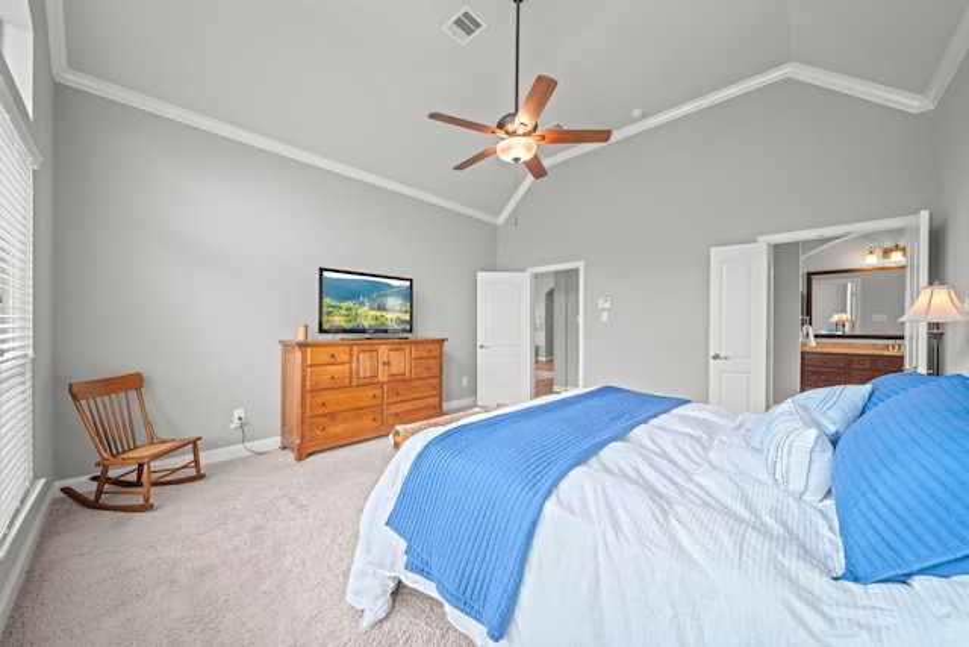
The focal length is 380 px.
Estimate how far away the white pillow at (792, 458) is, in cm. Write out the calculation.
Edge pixels: (773, 411), (830, 490)
Physical size ≈ 30.5 cm
Size in pixels = √((830 - 773)² + (490 - 411)²) = 97 px
Depth = focal length × physical size / size in pixels = 380 × 30.5 / 97 = 119.5 cm
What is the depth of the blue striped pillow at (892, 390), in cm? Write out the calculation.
Edge pixels: (862, 411), (932, 377)
Physical size ≈ 31.6 cm
Size in pixels = √((932 - 862)² + (411 - 377)²) = 78 px
Depth = focal length × physical size / size in pixels = 380 × 31.6 / 78 = 153.9 cm
